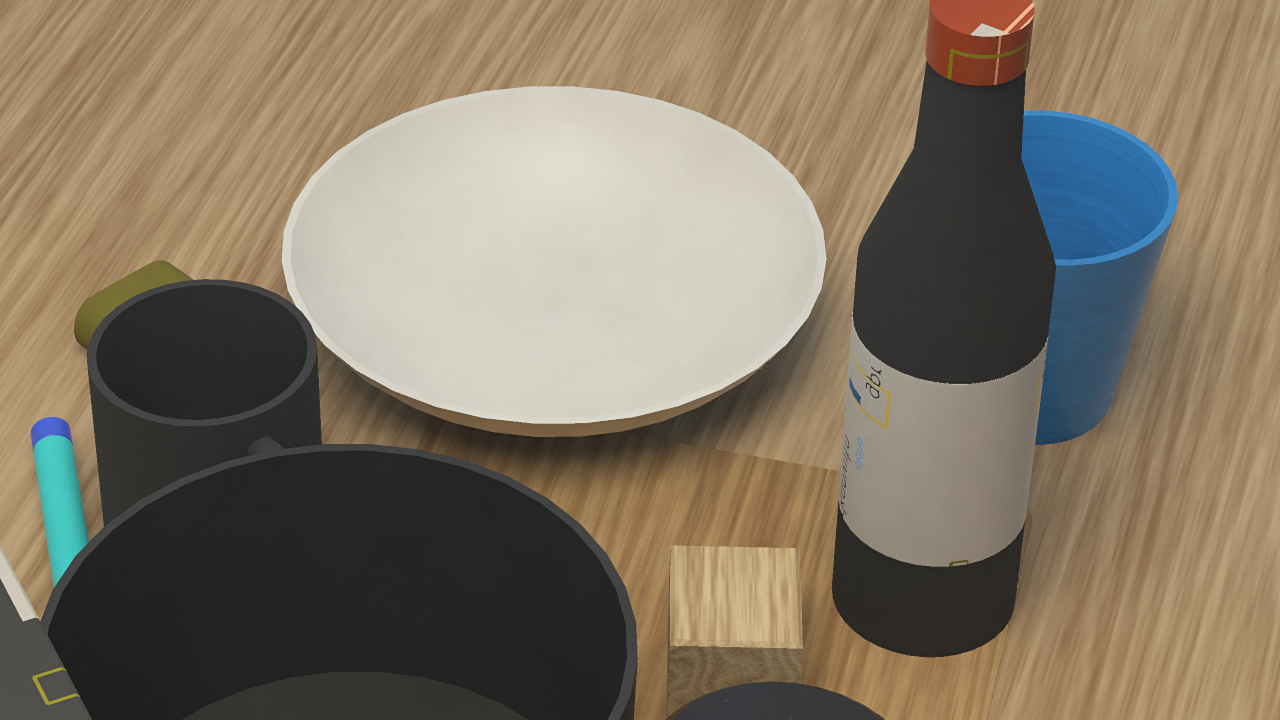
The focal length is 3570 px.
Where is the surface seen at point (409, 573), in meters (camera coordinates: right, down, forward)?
(-0.071, 0.066, 1.099)

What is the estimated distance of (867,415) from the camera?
1.094 meters

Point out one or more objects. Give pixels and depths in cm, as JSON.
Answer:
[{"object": "bottle", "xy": [947, 355], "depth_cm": 106.2}, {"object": "block", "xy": [732, 619], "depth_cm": 110.3}]

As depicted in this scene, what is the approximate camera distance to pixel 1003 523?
1116 millimetres

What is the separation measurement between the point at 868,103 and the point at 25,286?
331 millimetres

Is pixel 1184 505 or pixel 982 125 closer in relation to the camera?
pixel 982 125

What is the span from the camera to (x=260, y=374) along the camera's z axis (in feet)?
3.866

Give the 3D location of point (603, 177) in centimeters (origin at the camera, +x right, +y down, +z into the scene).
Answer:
(-1.3, -6.7, 130.7)

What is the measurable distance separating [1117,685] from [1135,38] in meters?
0.363

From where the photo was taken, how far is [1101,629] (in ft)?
3.793

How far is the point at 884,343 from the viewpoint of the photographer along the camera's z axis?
1.071 m

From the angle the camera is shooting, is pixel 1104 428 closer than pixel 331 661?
No

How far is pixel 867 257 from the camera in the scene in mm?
1069

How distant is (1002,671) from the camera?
1140mm

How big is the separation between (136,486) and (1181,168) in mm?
439

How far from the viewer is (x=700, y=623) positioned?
1101 millimetres

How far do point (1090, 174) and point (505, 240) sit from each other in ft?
0.709

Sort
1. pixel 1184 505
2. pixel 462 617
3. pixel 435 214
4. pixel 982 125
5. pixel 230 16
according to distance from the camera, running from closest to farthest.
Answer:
1. pixel 982 125
2. pixel 462 617
3. pixel 1184 505
4. pixel 435 214
5. pixel 230 16
